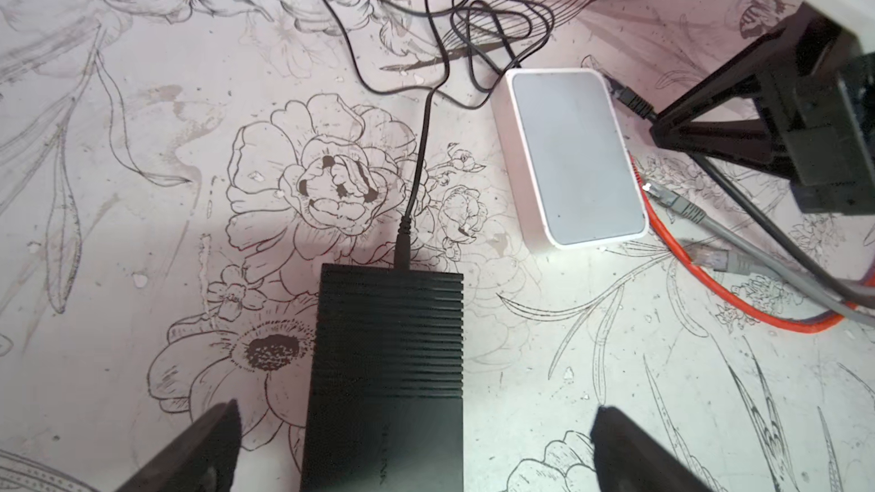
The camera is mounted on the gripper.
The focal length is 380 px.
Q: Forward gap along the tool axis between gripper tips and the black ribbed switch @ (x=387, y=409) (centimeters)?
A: 4.5 centimeters
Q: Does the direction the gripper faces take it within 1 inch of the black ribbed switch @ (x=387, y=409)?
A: No
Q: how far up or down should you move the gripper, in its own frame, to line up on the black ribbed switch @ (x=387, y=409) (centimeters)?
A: Down 5.1 centimeters
